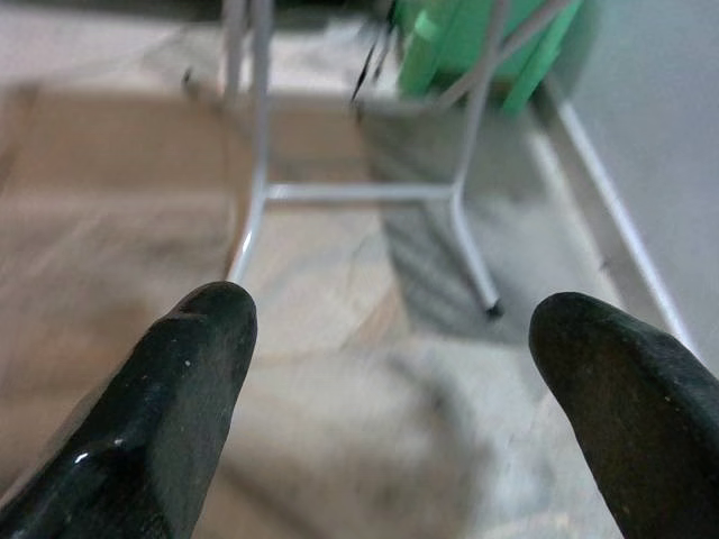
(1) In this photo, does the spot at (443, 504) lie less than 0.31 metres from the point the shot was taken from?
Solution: No
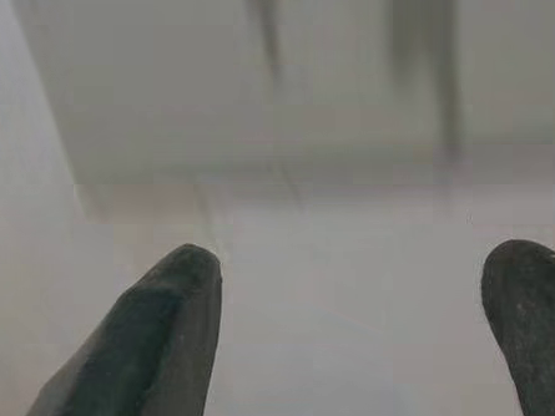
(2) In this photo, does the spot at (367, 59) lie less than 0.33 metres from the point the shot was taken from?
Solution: Yes
